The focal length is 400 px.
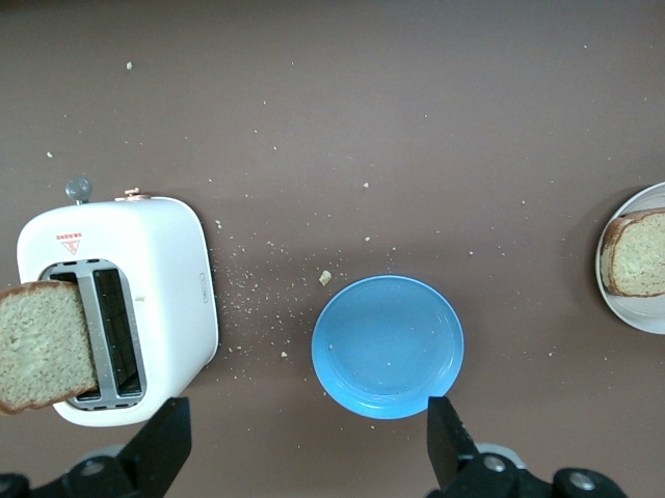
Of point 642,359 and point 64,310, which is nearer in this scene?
point 64,310

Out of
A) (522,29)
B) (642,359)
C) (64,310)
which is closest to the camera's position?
(64,310)

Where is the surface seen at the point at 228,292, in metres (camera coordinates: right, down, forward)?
(-0.145, 0.052, 0.541)

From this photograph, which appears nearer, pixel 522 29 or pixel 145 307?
pixel 145 307

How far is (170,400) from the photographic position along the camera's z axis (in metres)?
0.142

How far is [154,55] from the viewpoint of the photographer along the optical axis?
1.625 feet

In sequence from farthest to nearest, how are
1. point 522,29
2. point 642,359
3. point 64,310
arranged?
1. point 642,359
2. point 522,29
3. point 64,310

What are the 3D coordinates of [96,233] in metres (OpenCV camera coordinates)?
(-0.220, -0.018, 0.367)

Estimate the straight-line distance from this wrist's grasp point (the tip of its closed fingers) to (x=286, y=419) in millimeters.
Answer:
445

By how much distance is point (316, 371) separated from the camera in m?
0.530

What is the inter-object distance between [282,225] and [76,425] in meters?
0.422

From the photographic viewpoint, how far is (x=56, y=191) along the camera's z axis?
1.719 ft

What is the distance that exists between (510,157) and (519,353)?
264 mm

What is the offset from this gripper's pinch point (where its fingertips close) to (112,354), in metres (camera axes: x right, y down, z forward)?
(-0.212, 0.038, 0.234)

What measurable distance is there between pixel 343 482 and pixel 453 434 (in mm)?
544

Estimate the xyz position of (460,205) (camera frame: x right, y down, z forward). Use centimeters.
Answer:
(16.1, -6.2, 51.8)

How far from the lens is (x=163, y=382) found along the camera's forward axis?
1.294 ft

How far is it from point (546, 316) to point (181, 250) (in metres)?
0.472

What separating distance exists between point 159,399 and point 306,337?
20.6 cm

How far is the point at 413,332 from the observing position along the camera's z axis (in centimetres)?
53.8

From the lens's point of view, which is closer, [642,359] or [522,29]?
[522,29]

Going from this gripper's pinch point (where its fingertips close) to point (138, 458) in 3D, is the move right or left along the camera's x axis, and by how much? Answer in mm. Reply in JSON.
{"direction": "left", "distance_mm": 46}

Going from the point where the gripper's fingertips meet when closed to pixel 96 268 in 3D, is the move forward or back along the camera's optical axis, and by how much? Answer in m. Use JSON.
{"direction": "forward", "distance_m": 0.212}

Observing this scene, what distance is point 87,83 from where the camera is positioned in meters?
0.502

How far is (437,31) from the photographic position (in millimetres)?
485

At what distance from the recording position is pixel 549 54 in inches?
19.17

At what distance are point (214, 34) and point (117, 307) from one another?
34.3cm
